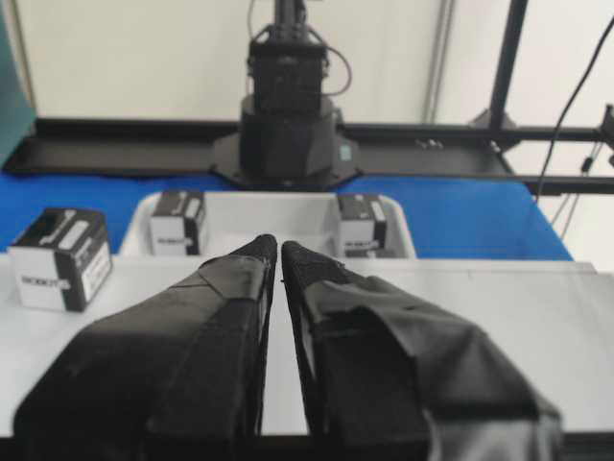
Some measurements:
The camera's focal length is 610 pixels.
the spot at pixel (411, 343) distance to camera (cm): 5.8
3D distance between the spot at pixel (460, 297) and the spot at pixel (248, 388) (cm): 39.0
the spot at pixel (605, 376) distance from viewpoint (cm): 38.3
estimated depth of the spot at pixel (82, 228) (cm): 42.9
range to the spot at pixel (606, 334) (cm): 41.2
the spot at pixel (248, 388) distance from viewpoint (cm): 6.6
camera-to-spot at pixel (460, 297) distance (cm): 43.5
